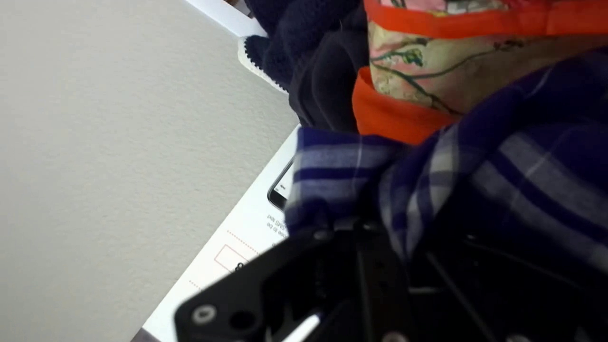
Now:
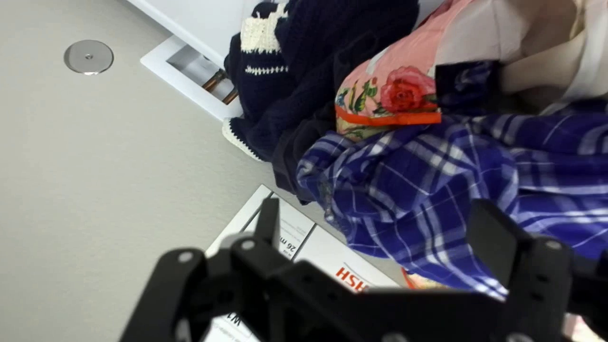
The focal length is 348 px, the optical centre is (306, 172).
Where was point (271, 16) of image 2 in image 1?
out of view
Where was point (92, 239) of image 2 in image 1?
[105, 196]
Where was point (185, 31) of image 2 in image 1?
out of view
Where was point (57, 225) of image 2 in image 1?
[67, 180]
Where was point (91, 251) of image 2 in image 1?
[105, 210]
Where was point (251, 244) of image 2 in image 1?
on the gripper
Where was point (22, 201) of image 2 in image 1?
[28, 154]
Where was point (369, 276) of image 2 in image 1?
hidden
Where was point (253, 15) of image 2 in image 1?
out of view
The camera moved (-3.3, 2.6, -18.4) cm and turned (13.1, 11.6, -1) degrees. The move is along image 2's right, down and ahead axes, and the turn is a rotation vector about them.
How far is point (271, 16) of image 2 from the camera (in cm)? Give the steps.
In image 1: out of view, so can't triangulate
Estimated depth ≈ 49.5 cm
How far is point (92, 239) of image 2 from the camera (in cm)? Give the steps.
In image 1: (105, 196)
Lens distortion: small
Corrected for the turn = (105, 196) rotated by (-13.1, -11.6, 1) degrees = (-18, 285)
Parallax in x = -18 − 92 = -110 px
Pixels from centre = -18 − 306 = -324 px
Depth = (focal length × move right − pixels from centre × move ahead) ÷ parallax = (348 × (-3.3) − (-324) × (-18.4)) ÷ (-110) = (-1148.4 − 5961.6) ÷ (-110) = -7110 ÷ (-110) = 64.6 cm
